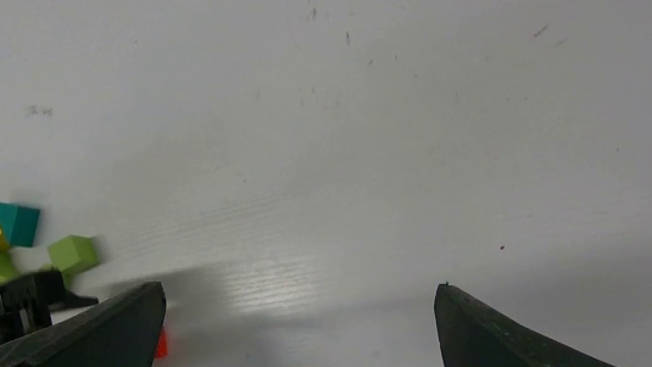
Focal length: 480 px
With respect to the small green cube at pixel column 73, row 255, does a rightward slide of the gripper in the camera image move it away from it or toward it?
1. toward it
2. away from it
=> 2.
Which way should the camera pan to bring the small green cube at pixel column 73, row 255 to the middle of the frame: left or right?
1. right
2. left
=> 2.
